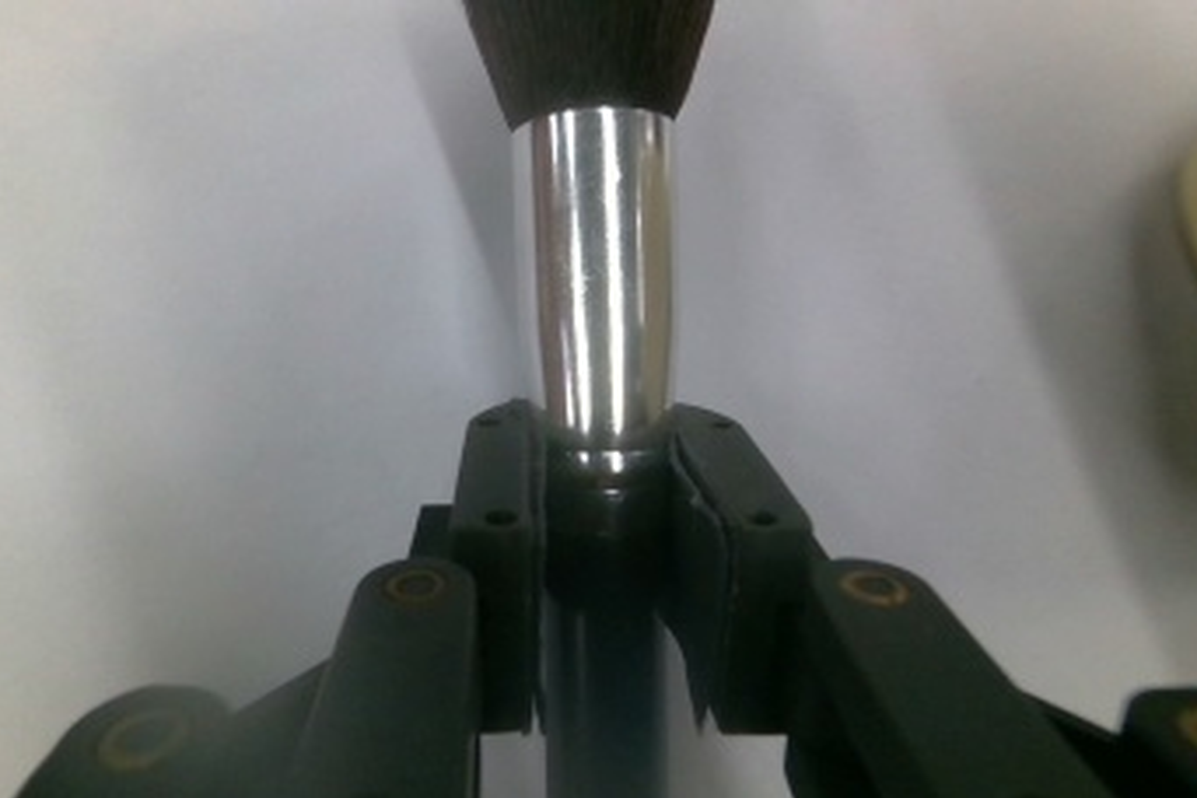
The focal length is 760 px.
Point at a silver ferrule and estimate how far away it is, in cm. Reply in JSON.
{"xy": [589, 148], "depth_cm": 7.9}
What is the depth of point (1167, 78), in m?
0.128
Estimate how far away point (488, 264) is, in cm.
12.6
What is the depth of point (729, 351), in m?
0.125
